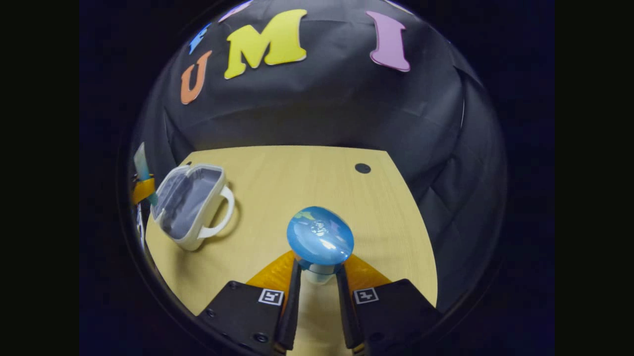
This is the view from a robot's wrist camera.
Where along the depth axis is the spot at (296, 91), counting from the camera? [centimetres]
44.5 cm from the camera.

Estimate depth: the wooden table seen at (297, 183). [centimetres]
44.1 cm, roughly.

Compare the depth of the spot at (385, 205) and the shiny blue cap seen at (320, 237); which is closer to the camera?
It looks like the shiny blue cap seen at (320, 237) is nearer.

